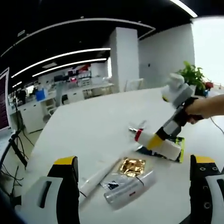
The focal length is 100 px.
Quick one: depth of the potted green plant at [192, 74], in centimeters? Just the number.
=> 68.1
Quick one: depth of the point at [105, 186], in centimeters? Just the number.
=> 18.2
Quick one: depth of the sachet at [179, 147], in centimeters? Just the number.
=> 19.3
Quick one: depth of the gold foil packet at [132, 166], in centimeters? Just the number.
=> 22.6
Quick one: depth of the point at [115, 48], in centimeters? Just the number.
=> 228.6
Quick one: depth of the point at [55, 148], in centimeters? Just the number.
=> 33.6
